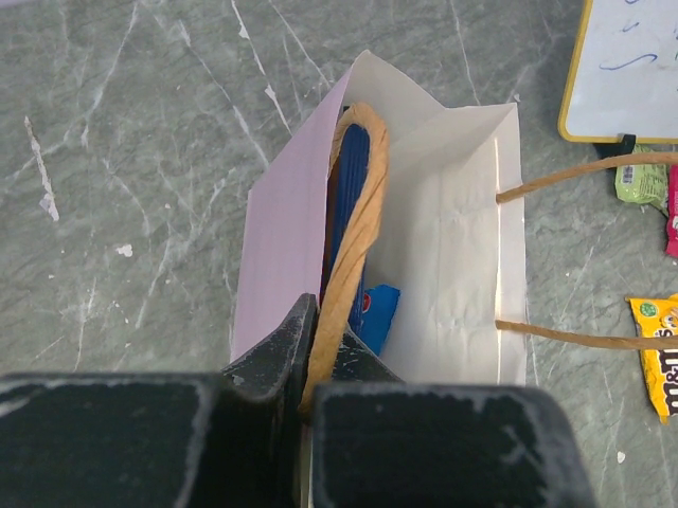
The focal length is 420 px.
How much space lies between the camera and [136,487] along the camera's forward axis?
0.092 ft

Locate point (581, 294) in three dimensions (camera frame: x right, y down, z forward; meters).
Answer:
(0.251, 0.039, 0.426)

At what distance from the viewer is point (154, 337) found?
13.95 inches

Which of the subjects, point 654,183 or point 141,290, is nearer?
point 141,290

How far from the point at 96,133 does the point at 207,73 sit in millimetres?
120

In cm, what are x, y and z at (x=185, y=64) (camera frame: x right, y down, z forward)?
(-15.2, -19.3, 41.1)

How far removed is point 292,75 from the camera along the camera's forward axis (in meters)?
0.43

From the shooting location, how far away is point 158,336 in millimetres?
355

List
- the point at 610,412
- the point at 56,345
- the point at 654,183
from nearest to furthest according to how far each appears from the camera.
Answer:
1. the point at 56,345
2. the point at 610,412
3. the point at 654,183

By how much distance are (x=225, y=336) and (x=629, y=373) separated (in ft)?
1.32

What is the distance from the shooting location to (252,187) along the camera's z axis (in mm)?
385

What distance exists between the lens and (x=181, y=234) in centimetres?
37.6

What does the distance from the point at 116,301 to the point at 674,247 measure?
57.1cm

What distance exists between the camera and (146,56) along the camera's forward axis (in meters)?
0.41

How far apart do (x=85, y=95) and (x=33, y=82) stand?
0.155 ft

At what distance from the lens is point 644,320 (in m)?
0.41

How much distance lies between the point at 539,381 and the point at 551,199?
0.627 feet

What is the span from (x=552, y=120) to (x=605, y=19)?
0.10 meters

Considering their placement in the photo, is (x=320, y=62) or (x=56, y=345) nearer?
(x=56, y=345)

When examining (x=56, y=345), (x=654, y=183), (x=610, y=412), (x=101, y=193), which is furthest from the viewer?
(x=654, y=183)

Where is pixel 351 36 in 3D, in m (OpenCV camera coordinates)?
(0.014, -0.239, 0.447)

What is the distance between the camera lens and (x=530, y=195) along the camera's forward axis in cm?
44.0
